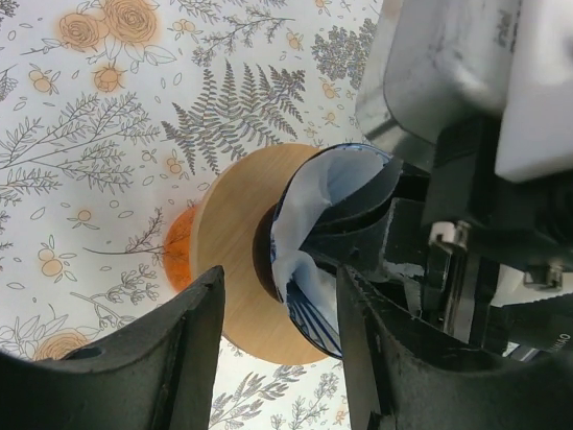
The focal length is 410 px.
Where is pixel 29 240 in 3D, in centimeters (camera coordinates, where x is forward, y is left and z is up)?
(27.9, 17.7, -1.8)

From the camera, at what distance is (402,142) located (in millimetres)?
71

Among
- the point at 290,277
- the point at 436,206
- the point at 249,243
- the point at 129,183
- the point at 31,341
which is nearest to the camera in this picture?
the point at 436,206

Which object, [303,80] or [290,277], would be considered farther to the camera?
[303,80]

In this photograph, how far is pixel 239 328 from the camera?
0.20m

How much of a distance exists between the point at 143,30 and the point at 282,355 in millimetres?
279

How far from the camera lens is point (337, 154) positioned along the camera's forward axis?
0.18m

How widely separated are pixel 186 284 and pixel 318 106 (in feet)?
0.71

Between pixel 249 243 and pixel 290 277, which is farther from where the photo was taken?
pixel 249 243

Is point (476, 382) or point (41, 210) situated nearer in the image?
point (476, 382)

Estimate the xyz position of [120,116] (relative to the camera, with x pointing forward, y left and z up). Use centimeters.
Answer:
(31.8, 12.9, 7.7)

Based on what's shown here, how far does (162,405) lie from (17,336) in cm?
25.7

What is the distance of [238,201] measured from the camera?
0.673 feet

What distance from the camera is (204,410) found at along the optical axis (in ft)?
0.36

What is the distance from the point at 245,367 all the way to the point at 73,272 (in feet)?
0.52

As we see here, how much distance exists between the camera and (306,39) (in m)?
0.41

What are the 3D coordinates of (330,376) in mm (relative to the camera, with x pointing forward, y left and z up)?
(389, -42, -155)

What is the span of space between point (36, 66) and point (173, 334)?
289 millimetres

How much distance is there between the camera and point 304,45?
0.41 metres

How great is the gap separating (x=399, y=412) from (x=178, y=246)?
0.28 m

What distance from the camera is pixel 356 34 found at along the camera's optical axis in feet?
1.47

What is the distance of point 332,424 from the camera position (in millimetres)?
385

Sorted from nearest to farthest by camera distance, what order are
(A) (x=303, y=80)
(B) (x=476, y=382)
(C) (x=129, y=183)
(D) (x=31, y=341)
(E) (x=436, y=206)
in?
(B) (x=476, y=382) → (E) (x=436, y=206) → (D) (x=31, y=341) → (C) (x=129, y=183) → (A) (x=303, y=80)
